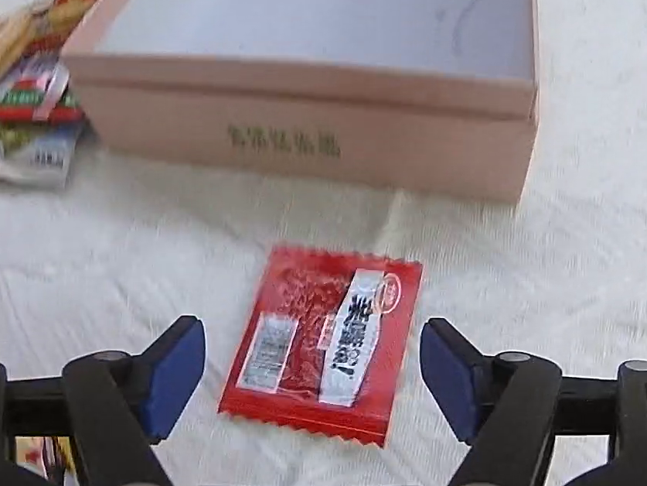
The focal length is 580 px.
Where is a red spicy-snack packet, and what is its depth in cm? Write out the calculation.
Pixel: (321, 352)
Edges: (249, 321), (402, 356)
Apparent size = √((402 − 249)² + (356 − 321)²) = 157 px
Actual size ≈ 5.7 cm
Distance = focal length × actual size ÷ apparent size = 580 × 5.7 ÷ 157 = 21.1 cm
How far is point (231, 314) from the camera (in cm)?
21.4
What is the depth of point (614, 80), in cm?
25.1
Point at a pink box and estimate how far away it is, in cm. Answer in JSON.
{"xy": [317, 17], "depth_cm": 30.4}
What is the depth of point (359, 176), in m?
0.232
